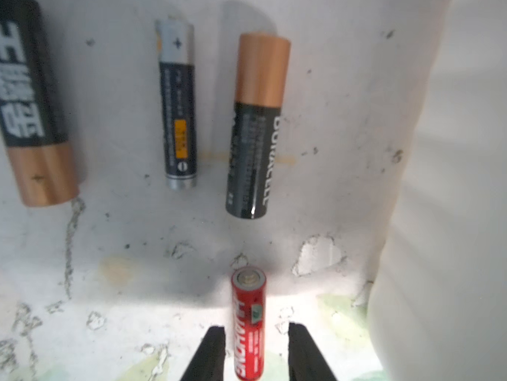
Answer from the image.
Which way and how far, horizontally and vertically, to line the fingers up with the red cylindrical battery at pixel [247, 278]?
Left: 0.4 centimeters and up: 1.6 centimeters.
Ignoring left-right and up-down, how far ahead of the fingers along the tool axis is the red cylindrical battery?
0.7 centimeters.
